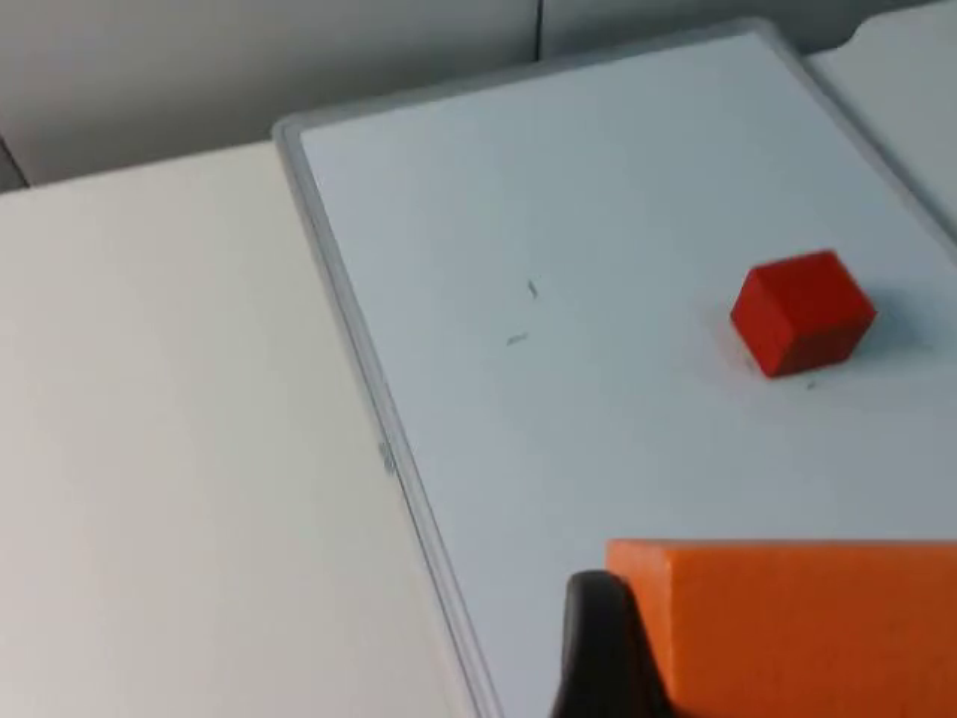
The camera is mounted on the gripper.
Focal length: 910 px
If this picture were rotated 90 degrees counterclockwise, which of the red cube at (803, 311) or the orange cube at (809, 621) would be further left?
The red cube
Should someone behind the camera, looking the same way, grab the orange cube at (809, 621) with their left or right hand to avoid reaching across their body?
Right
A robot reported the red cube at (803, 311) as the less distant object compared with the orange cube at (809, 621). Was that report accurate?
No
